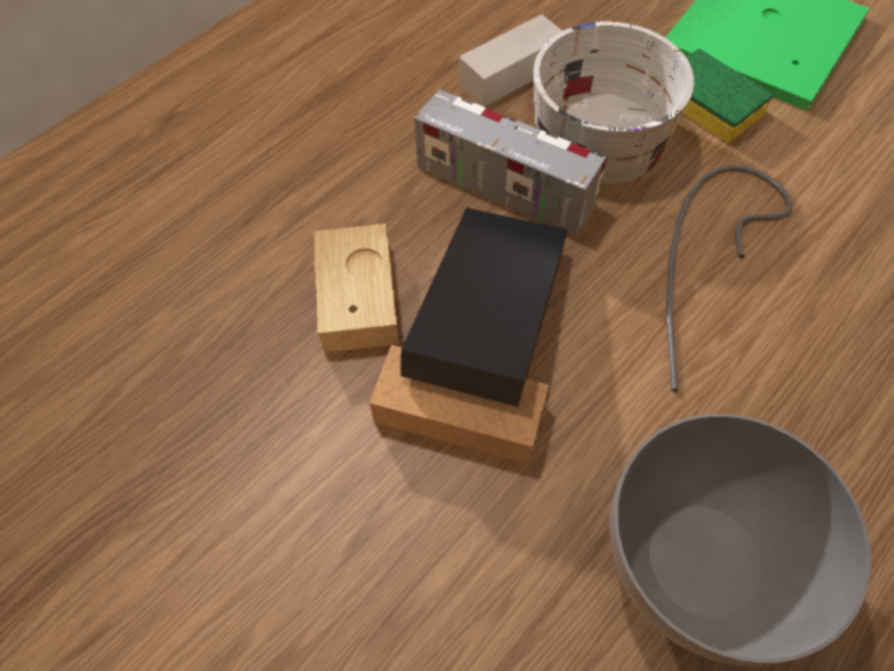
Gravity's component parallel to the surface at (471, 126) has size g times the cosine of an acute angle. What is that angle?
approximately 90°
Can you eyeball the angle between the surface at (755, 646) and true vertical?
approximately 33°
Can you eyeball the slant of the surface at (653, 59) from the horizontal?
approximately 84°
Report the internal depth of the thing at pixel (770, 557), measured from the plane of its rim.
approximately 73 mm
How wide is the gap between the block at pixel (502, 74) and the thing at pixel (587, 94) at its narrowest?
approximately 32 mm
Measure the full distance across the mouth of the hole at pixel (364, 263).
approximately 29 mm
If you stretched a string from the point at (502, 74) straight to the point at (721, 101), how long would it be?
approximately 201 mm
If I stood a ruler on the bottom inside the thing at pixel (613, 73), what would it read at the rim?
approximately 70 mm
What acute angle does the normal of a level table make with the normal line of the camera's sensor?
approximately 30°
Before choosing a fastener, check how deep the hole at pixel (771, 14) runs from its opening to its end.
approximately 3 mm
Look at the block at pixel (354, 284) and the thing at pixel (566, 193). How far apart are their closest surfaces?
approximately 86 mm
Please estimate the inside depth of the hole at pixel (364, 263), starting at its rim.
approximately 3 mm
